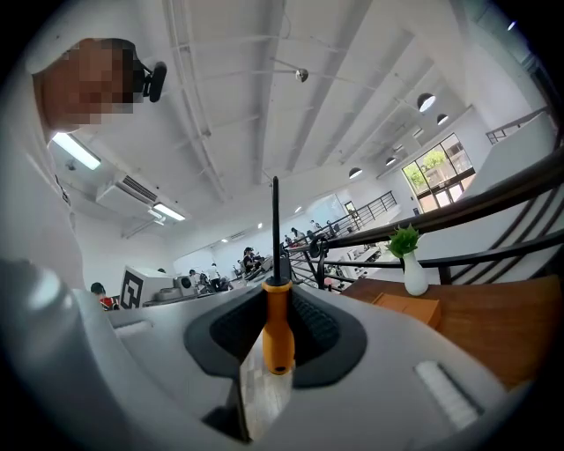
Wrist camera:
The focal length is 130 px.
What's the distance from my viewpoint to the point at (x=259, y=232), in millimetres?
5389 millimetres
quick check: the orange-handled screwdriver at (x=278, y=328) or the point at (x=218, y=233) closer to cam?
the orange-handled screwdriver at (x=278, y=328)
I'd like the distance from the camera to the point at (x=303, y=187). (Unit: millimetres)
5146 millimetres
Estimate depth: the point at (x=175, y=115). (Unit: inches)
58.1 inches
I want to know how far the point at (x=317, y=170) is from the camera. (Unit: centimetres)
528.1 centimetres
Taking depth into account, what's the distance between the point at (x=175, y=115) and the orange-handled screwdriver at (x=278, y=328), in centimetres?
281.7 centimetres
